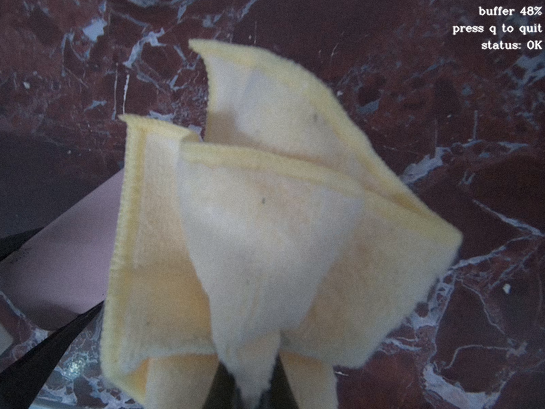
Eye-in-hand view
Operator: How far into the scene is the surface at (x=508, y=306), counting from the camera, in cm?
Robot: Looks like 20.9 cm.
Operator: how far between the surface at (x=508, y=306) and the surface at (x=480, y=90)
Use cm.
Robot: Best guess: 16.3 cm.
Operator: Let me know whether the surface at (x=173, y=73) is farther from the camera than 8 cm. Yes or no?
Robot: yes
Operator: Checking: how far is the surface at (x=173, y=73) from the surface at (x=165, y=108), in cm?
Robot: Somewhere around 2.7 cm.
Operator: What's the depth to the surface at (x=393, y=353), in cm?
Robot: Looks like 21.2 cm.
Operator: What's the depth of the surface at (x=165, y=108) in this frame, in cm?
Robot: The surface at (x=165, y=108) sits about 18.7 cm away.
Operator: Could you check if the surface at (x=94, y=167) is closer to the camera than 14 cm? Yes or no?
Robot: no
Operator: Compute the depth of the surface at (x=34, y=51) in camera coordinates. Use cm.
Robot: Close to 18.0 cm.
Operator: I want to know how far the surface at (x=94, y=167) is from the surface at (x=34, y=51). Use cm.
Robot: approx 10.6 cm
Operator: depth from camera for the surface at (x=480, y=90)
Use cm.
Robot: About 19.1 cm.
